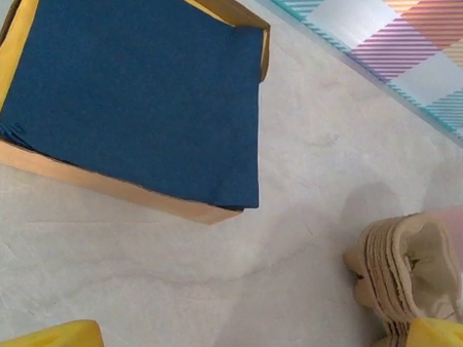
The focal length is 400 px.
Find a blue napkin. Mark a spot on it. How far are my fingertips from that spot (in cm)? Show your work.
Where the fingertips would meet: pixel (254, 340), depth ~ 9.3 cm
Blue napkin: pixel (134, 88), depth ~ 33.5 cm
Ahead = object depth - fingertip depth = 33.5 - 9.3 = 24.2 cm
Right of the fingertips ~ -9.7 cm
Down from the fingertips ~ -11.8 cm
Distance = sqrt(ahead**2 + right**2 + down**2) = sqrt(24.2**2 + (-9.7)**2 + (-11.8)**2) = 28.6 cm
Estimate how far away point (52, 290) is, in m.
0.296
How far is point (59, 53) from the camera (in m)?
0.308
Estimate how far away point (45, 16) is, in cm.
30.9
